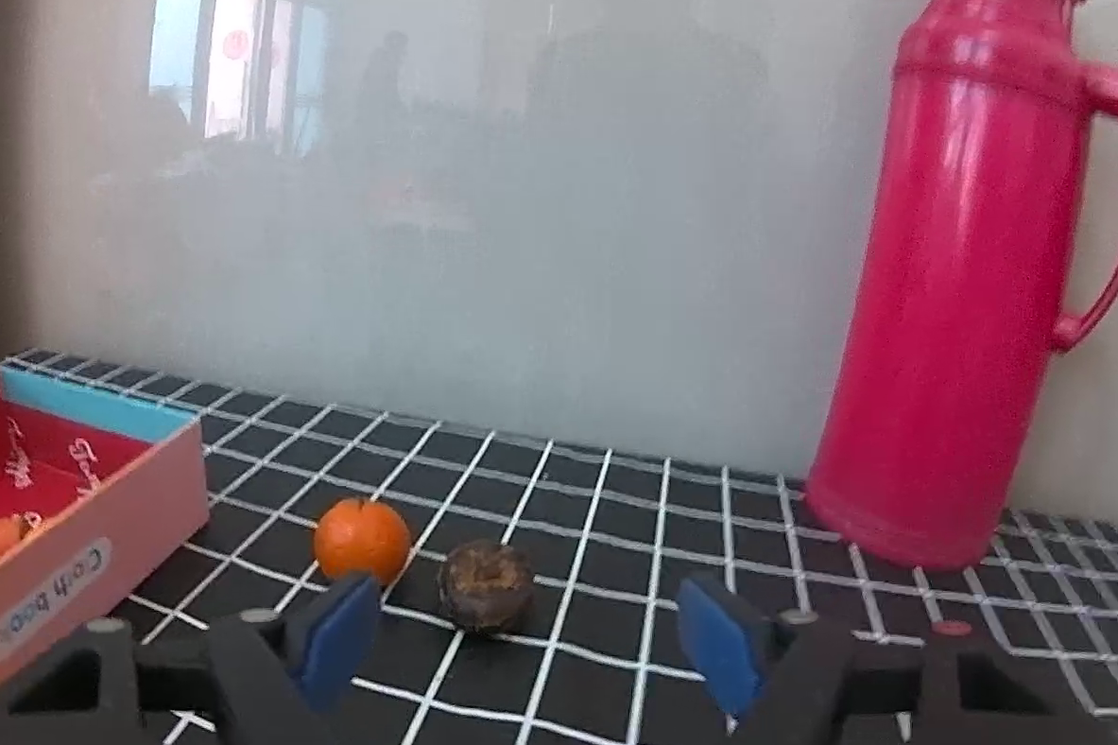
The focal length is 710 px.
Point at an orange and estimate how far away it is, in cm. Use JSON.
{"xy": [358, 532], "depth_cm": 29.5}
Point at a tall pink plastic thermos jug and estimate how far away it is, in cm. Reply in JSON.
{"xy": [956, 327], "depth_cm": 33.3}
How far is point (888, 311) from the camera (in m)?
0.36
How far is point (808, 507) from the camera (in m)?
0.43
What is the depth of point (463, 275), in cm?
48.6
